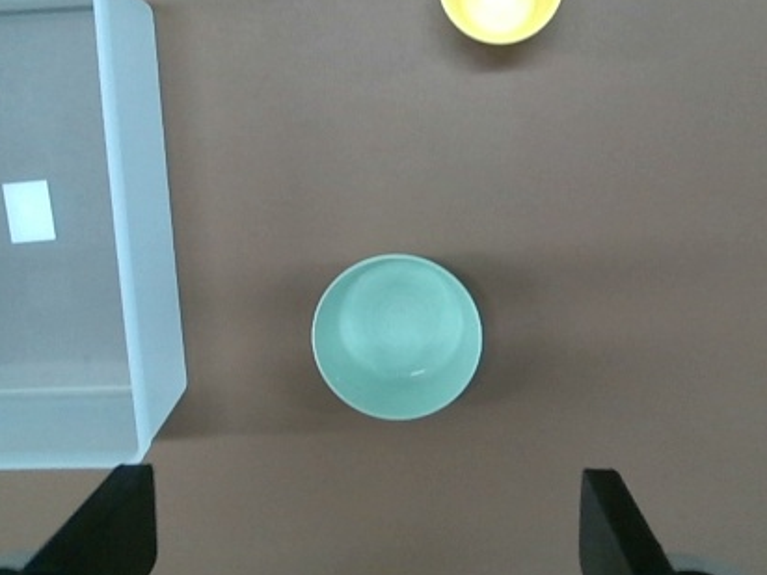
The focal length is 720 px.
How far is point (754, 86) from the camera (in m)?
0.516
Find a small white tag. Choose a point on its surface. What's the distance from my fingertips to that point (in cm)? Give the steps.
Where the fingertips would meet: pixel (371, 480), depth ≈ 16.4 cm
Small white tag: pixel (28, 200), depth ≈ 55.0 cm
Ahead = object depth − fingertip depth = 55.0 − 16.4 = 38.6 cm
Right of the fingertips ≈ -28.7 cm
Down from the fingertips ≈ -6.8 cm
Straight-line distance = √(ahead² + right² + down²) = √(38.6² + (-28.7)² + (-6.8)²) = 48.6 cm
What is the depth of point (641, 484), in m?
0.562
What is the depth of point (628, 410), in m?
0.554
